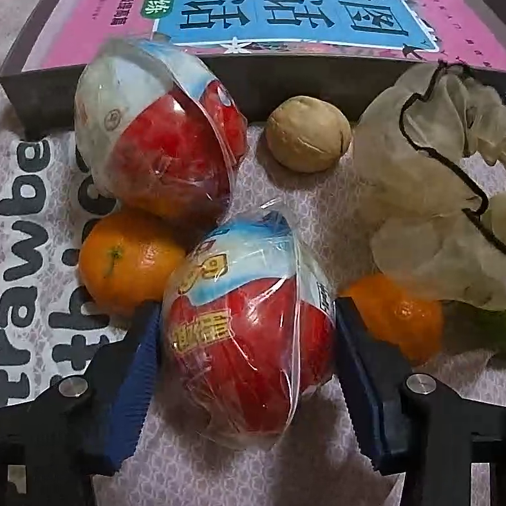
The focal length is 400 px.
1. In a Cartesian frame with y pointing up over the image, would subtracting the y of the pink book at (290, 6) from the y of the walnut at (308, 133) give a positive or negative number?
Negative.
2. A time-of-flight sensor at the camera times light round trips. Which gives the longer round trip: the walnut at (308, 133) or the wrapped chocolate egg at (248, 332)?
The walnut.
